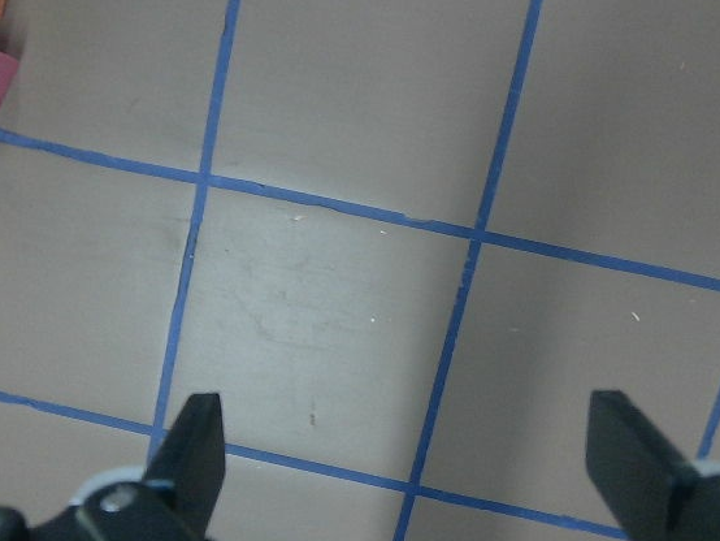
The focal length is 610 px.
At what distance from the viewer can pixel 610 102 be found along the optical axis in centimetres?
49.1

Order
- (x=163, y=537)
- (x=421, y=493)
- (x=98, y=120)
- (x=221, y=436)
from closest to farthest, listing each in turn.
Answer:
1. (x=163, y=537)
2. (x=221, y=436)
3. (x=98, y=120)
4. (x=421, y=493)

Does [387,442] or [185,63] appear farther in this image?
[387,442]

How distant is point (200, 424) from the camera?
0.128 meters

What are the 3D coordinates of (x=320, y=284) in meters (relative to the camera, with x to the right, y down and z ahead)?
(-0.035, 0.012, 0.530)

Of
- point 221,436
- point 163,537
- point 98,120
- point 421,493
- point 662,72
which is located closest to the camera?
point 163,537

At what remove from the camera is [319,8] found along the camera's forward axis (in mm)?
491

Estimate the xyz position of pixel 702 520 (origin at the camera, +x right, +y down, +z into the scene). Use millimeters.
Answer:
(52, 38, 92)

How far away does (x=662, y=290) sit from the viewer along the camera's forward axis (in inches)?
20.25

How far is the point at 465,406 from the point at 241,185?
276 mm

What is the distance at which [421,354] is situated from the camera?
535 mm

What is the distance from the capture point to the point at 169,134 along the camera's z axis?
1.689 feet

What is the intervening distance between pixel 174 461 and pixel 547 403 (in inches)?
18.69

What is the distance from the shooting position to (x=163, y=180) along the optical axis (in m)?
0.522

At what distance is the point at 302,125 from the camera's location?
0.508m

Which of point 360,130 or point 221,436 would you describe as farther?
point 360,130

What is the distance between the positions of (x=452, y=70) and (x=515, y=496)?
37.7 cm

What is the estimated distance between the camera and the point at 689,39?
0.479 meters

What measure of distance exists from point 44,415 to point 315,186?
1.083 feet

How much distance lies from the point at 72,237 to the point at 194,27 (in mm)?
210

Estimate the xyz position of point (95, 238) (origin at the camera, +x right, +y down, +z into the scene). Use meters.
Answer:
(-0.233, -0.028, 0.534)

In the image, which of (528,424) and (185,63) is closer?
(185,63)

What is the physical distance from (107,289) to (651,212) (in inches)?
18.63
